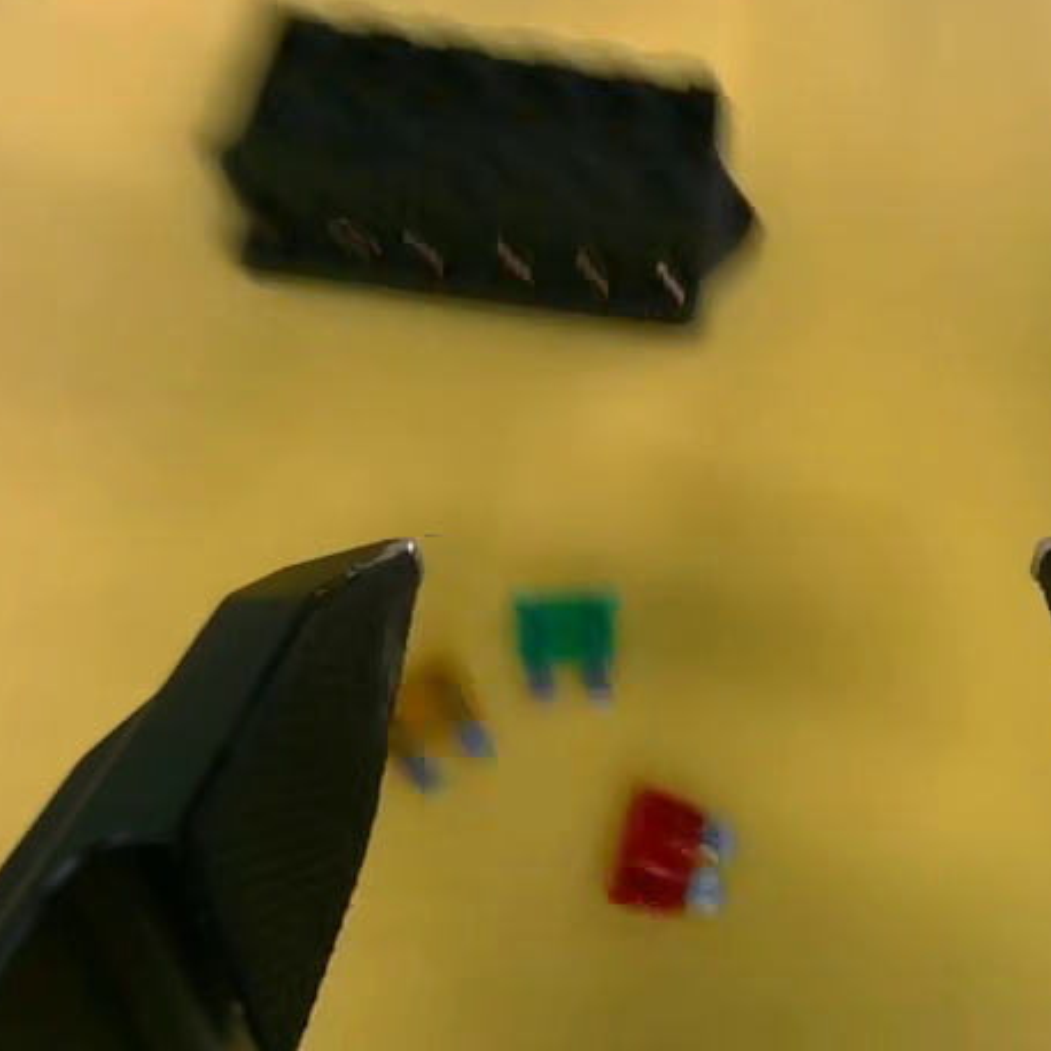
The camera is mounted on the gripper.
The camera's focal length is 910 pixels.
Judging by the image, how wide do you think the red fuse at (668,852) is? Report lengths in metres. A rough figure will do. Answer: 0.02 m
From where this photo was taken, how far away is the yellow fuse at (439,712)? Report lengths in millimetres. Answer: 153 mm
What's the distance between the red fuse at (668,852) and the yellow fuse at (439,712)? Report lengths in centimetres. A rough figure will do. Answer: 4 cm
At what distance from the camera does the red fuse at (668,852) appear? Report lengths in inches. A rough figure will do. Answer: 6 in
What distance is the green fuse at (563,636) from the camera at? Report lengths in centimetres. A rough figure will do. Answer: 16 cm
